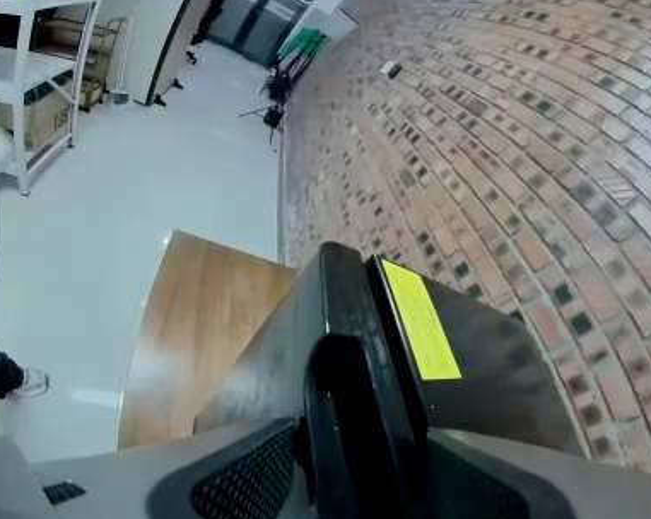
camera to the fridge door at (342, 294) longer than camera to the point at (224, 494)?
yep
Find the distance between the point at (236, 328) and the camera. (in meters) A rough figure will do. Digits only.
0.61
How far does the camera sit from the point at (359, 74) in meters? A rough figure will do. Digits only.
1.82
